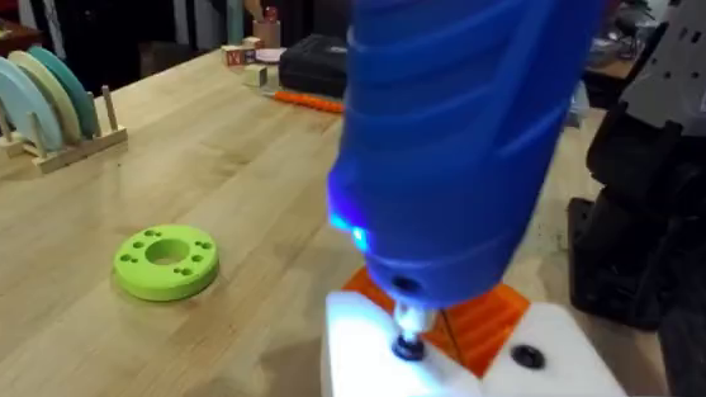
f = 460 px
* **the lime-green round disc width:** 9 centimeters.
